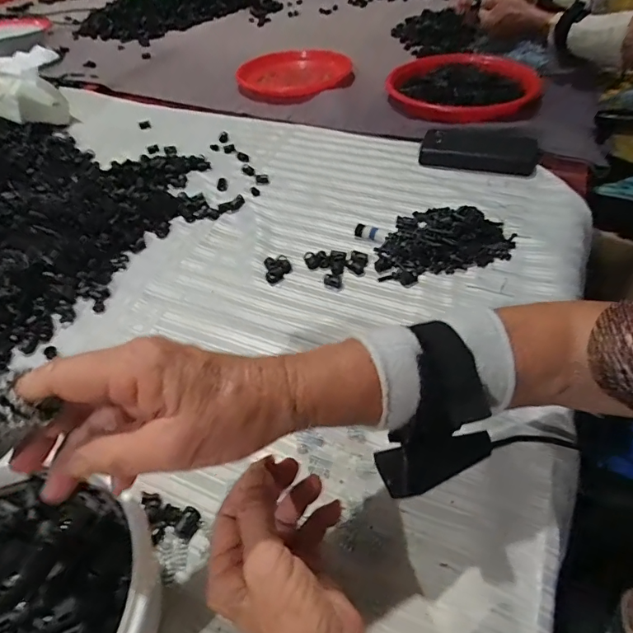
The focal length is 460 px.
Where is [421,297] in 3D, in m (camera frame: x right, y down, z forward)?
(0.106, -0.019, 0.462)

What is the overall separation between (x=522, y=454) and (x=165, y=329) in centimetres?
34.6

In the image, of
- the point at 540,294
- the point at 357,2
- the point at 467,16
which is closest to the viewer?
the point at 540,294

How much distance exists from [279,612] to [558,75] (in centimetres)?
68.6

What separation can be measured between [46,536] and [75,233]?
1.241ft

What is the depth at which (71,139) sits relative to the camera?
28.66 inches

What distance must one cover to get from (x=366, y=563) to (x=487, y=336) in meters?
0.175

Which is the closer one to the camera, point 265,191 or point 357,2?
point 265,191

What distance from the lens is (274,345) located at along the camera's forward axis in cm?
44.5

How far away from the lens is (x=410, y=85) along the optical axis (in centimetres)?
67.9

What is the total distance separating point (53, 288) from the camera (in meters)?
0.487

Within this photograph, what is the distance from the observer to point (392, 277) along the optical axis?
48.2 cm

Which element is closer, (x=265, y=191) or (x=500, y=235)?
(x=500, y=235)

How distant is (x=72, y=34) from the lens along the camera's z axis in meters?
1.024

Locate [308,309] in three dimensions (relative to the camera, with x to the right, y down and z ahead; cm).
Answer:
(-0.8, -0.7, 46.6)

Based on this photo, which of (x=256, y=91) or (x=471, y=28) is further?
(x=256, y=91)

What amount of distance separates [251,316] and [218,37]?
0.843 metres

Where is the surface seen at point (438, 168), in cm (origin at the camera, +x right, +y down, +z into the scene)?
(15.6, -18.8, 58.3)

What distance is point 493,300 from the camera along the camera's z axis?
0.451 meters

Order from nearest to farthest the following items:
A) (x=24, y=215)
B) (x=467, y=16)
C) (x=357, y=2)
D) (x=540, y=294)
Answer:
(x=540, y=294) < (x=24, y=215) < (x=467, y=16) < (x=357, y=2)

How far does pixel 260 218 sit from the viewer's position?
0.563 meters

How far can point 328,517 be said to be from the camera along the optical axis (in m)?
0.292

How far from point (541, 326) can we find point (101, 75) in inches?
37.57
